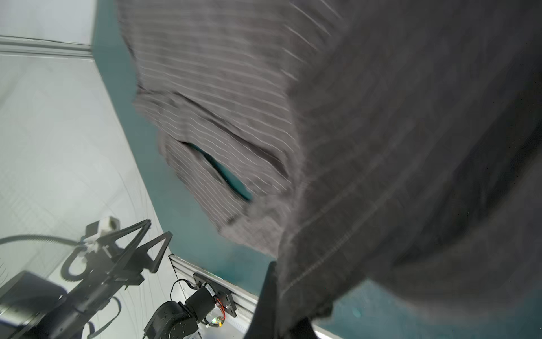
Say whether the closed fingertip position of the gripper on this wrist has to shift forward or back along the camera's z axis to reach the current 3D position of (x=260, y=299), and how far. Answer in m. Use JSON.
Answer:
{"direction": "back", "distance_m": 0.023}

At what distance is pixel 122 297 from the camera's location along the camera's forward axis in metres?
0.65

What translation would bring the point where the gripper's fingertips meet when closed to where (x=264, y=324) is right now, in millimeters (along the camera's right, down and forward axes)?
(-3, -2, -33)

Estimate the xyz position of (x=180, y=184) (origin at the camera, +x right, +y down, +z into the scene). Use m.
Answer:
(-0.236, 0.047, 0.470)

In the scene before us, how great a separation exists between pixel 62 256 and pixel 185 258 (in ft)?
1.11

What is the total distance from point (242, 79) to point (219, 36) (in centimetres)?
4.7

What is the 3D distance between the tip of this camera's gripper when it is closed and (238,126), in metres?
0.18

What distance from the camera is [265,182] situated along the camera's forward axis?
0.25 meters

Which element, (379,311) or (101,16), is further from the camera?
(101,16)

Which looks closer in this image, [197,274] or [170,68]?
[170,68]

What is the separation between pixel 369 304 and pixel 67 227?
2.656 feet

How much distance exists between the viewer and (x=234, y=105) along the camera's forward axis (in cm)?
22.8

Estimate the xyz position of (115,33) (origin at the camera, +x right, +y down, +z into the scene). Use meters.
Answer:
(-0.395, -0.301, 0.466)

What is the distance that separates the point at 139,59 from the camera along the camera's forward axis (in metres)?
0.34

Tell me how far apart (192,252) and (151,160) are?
28.3 cm

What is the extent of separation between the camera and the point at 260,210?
28.5 cm

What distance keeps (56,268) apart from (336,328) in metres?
0.78

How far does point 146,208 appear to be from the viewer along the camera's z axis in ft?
2.35

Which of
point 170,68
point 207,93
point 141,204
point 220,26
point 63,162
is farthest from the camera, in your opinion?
point 141,204

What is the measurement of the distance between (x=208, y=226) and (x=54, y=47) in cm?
69.1

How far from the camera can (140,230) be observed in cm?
42.2

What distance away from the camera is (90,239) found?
13.09 inches

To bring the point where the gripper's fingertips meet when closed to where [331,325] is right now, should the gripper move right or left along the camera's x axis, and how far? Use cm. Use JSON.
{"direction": "right", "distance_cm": 8.0}

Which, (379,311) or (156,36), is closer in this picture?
(379,311)

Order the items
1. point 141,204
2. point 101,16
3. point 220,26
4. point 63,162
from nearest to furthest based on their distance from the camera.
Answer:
point 220,26 → point 101,16 → point 63,162 → point 141,204

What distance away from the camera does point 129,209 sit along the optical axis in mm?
680

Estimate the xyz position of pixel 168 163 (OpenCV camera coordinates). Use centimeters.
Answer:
(-26.0, -0.1, 45.7)
